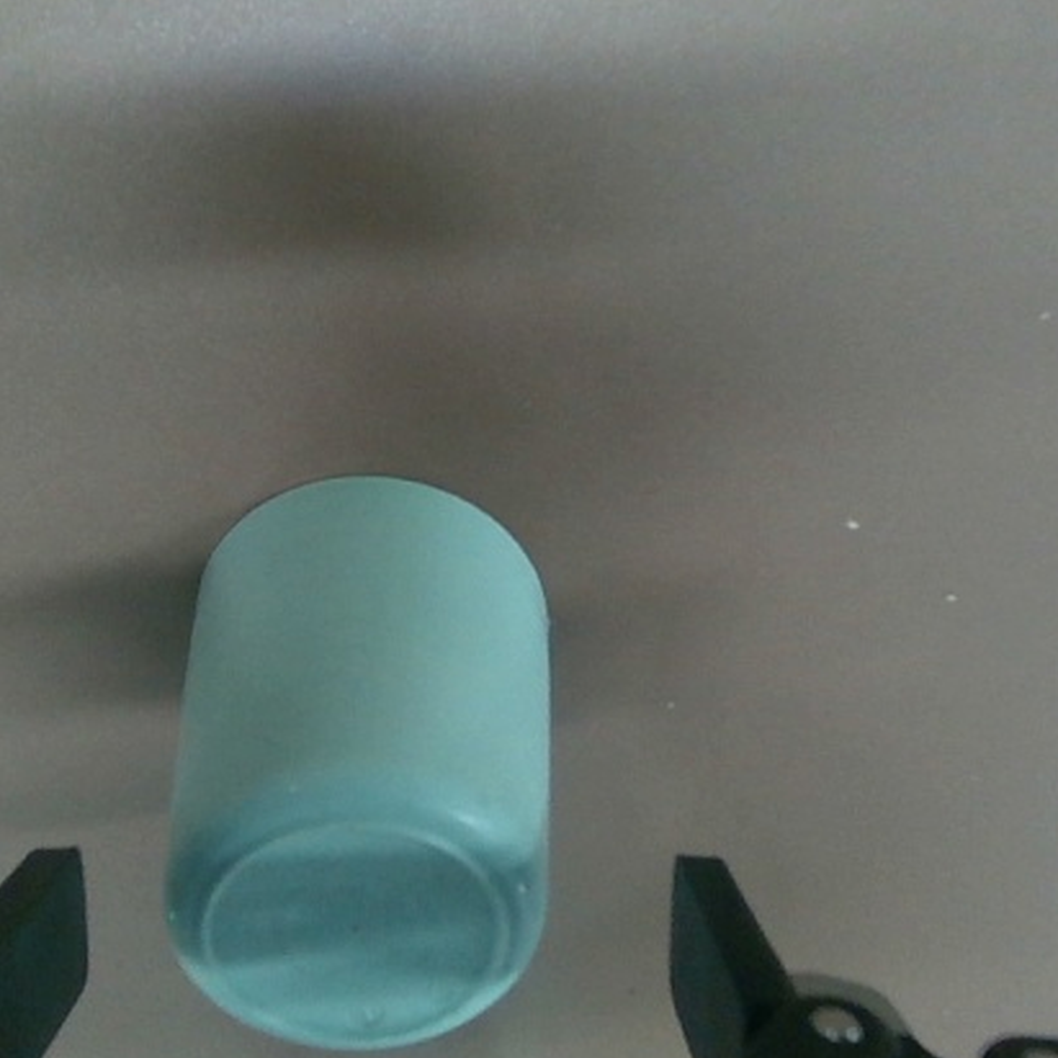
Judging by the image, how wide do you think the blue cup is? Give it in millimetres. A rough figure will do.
59
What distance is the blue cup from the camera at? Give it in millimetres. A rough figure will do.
144
